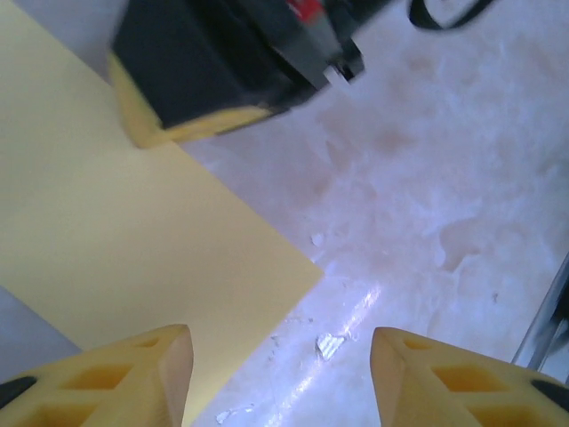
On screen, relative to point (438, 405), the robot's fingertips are higher.
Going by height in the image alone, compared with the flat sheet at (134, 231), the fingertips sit lower.
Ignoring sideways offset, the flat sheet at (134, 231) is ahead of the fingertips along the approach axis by 8.1 cm.
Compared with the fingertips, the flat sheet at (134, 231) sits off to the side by 7.2 cm left.
